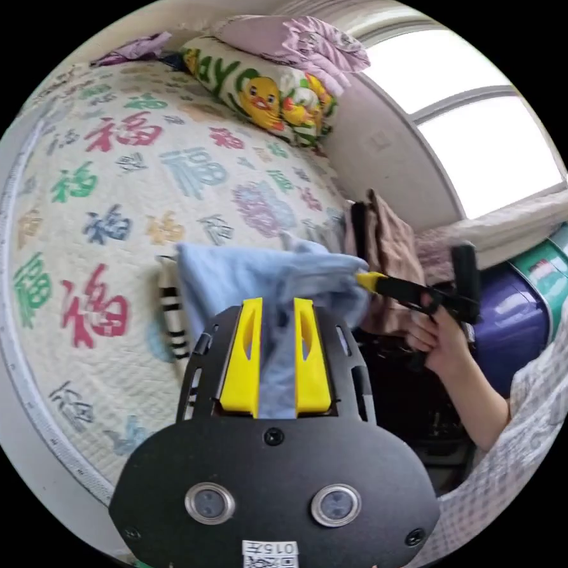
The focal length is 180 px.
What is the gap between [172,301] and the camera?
8.07 inches

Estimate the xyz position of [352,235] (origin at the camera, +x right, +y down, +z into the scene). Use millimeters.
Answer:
(177, -126, 435)

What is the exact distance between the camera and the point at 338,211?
717 millimetres

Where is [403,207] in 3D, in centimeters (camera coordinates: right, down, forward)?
(61.4, -40.1, 75.8)

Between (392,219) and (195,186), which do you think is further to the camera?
(392,219)

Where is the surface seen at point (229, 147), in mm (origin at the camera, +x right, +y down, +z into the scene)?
(-152, -394, 413)

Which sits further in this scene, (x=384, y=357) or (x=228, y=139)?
(x=384, y=357)

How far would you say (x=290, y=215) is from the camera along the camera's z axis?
474 mm

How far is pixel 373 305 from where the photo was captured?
0.373 metres

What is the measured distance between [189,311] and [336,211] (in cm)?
69.4

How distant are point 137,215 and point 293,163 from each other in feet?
1.975

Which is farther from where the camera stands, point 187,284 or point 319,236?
point 319,236

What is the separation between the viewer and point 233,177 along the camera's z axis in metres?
0.380

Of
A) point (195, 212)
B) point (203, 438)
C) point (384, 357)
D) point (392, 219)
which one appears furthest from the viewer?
point (384, 357)

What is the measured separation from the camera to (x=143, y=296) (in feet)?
0.661

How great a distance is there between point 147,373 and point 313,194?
27.61 inches

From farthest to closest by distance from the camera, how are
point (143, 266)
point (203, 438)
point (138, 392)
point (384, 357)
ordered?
point (384, 357) > point (143, 266) > point (138, 392) > point (203, 438)

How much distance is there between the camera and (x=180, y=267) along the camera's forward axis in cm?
20.5

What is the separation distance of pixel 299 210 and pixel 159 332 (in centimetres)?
47.6

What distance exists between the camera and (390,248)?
15.49 inches

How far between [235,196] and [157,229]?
193mm

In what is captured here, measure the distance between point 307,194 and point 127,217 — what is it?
0.544 m

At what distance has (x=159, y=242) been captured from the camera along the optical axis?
234 mm
